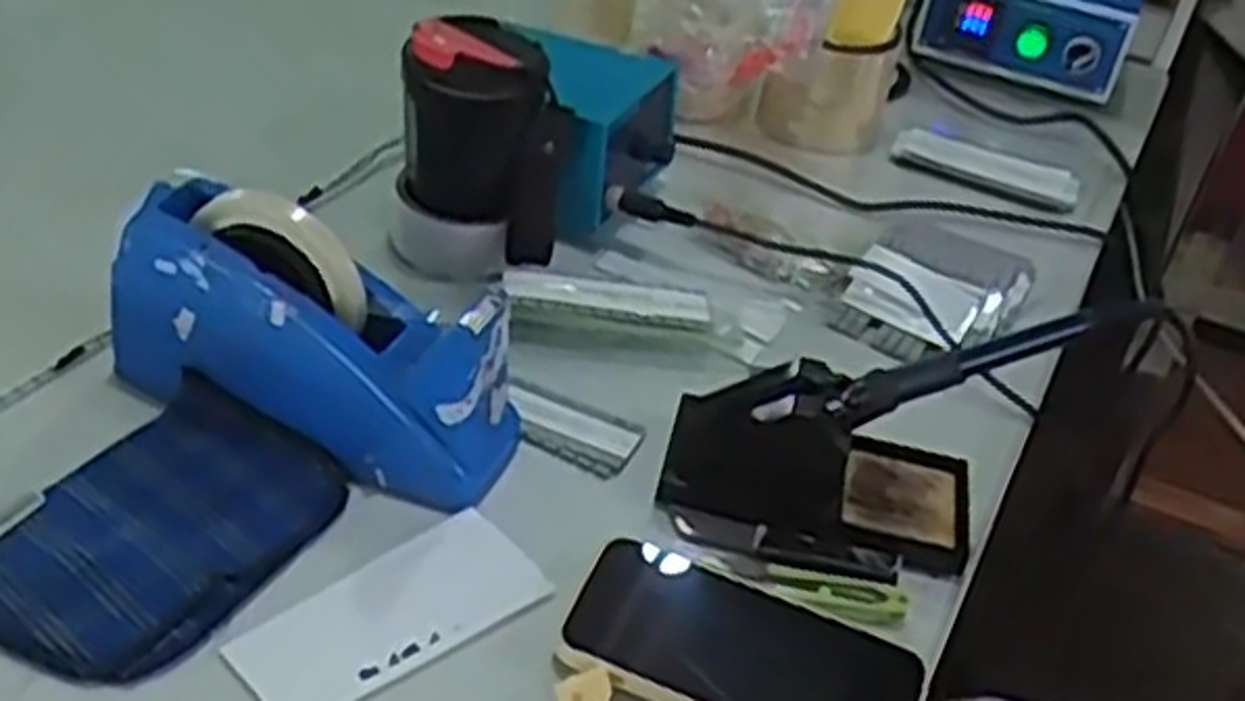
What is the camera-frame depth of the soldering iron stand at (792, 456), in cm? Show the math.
Opposite edges: (670, 435), (969, 504)
Actual size across the line of sight ~ 15.6 cm
Size in the image = sqrt((969 - 670)**2 + (504 - 435)**2) = 307 px
Focal length ~ 1320 px
Distance = focal length * actual size / size in the image = 1320 * 15.6 / 307 = 67.1 cm
